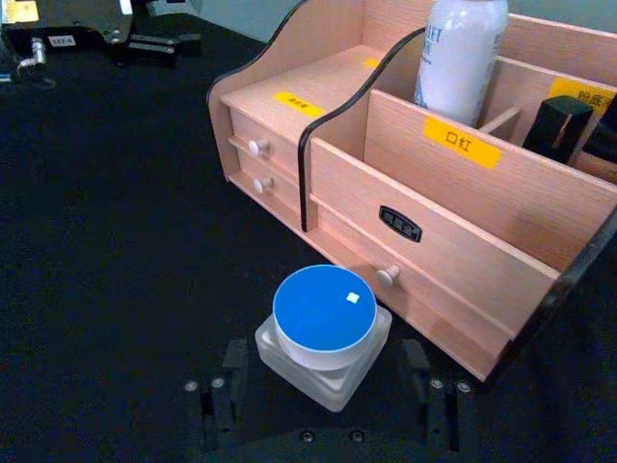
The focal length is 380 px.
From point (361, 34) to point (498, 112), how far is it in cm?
18.3

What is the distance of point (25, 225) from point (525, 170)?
1.274 feet

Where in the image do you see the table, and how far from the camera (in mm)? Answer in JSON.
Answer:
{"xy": [117, 242], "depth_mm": 314}

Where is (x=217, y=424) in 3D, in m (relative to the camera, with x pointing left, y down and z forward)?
(0.028, 0.062, 0.120)

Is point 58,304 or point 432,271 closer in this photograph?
point 432,271

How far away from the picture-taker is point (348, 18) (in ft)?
1.178

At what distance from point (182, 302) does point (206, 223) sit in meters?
0.081

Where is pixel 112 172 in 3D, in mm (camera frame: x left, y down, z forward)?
(197, -61, 383)

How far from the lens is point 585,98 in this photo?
219 mm

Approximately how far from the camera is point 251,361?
236 mm

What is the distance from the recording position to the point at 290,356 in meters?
0.193

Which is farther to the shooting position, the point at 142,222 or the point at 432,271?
the point at 142,222

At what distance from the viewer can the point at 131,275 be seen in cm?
28.9

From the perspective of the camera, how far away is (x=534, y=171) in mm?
202

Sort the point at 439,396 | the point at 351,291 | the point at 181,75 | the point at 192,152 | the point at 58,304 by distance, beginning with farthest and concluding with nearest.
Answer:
the point at 181,75, the point at 192,152, the point at 58,304, the point at 351,291, the point at 439,396

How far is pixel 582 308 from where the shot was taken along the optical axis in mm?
252

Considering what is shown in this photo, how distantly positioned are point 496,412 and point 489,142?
15.3 centimetres

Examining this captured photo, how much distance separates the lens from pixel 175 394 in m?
0.224

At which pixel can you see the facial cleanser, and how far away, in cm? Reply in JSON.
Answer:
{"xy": [462, 53], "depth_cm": 21.7}

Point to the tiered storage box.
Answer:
(453, 206)

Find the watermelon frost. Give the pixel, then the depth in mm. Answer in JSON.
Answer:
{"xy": [325, 313], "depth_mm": 194}

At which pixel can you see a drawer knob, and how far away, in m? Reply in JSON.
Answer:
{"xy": [388, 275], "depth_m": 0.245}
